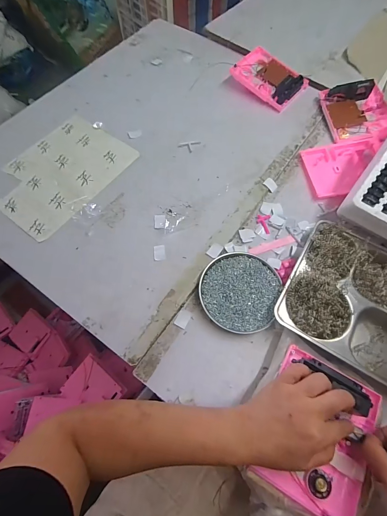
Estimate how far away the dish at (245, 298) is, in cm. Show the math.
Endpoints: (198, 289), (282, 289)
True size ≈ 14.2 cm
Size in the image = 282 - 198 = 84 px
Focal length ≈ 270 px
Distance from the camera = focal length × true size / size in the image = 270 × 14.2 / 84 = 45.6 cm
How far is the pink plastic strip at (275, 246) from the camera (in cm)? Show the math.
Endpoints: (248, 252), (294, 238)
True size ≈ 8.9 cm
Size in the image = √((294 - 248)² + (252 - 238)²) = 48 px
Distance from the camera = focal length × true size / size in the image = 270 × 8.9 / 48 = 50.1 cm
